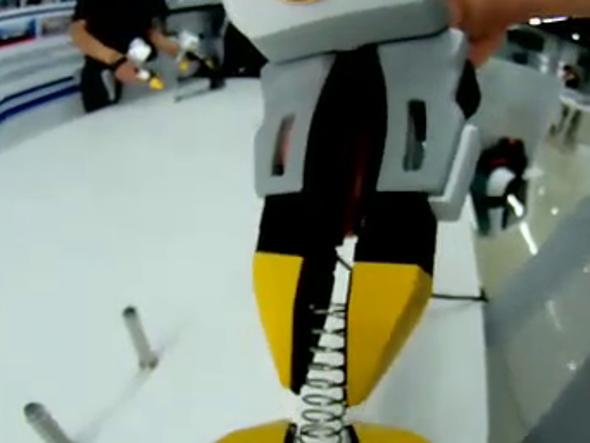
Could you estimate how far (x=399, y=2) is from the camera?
0.099 metres

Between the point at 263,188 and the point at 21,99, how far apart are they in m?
2.450

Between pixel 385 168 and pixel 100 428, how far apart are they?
25.2cm

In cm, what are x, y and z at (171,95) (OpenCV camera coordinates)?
(-49.1, -50.5, 134.2)

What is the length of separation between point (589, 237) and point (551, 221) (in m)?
2.554

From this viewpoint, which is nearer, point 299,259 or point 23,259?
point 299,259

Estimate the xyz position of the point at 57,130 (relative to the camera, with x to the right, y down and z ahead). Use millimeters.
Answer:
(-754, -305, 966)

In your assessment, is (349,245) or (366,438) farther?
(349,245)

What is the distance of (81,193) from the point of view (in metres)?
0.540

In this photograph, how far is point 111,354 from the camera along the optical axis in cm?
26.6

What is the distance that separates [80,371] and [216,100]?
3.616 ft

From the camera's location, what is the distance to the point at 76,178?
0.603 m

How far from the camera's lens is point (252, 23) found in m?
0.119

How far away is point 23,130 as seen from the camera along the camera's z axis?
5.934 ft

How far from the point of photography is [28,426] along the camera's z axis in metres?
0.191

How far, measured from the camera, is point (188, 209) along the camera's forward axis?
493 mm

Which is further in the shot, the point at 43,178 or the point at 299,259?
the point at 43,178

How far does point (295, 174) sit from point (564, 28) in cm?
654.4

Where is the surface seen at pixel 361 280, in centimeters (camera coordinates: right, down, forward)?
(2.0, 1.7, 10.6)

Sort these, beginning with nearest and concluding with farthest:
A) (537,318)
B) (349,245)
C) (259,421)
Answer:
1. (259,421)
2. (537,318)
3. (349,245)

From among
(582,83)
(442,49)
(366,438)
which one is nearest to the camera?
(366,438)

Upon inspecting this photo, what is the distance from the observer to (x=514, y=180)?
869 mm

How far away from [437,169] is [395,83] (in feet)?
0.120
